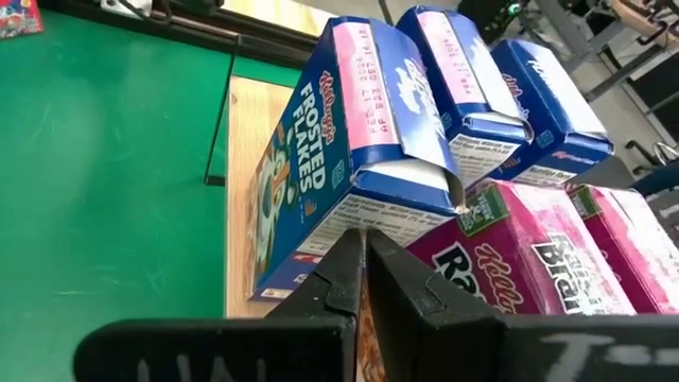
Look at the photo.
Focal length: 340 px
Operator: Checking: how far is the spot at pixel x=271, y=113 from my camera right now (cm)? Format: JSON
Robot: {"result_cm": 25.2}
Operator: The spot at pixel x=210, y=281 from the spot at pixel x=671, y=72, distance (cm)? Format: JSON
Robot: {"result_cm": 481.2}
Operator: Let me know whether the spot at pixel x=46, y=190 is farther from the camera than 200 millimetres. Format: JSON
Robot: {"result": true}
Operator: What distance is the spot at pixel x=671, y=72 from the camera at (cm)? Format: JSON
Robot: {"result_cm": 342.4}
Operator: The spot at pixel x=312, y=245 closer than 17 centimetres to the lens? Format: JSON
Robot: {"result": true}
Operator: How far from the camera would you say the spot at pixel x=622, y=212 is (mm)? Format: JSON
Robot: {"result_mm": 136}
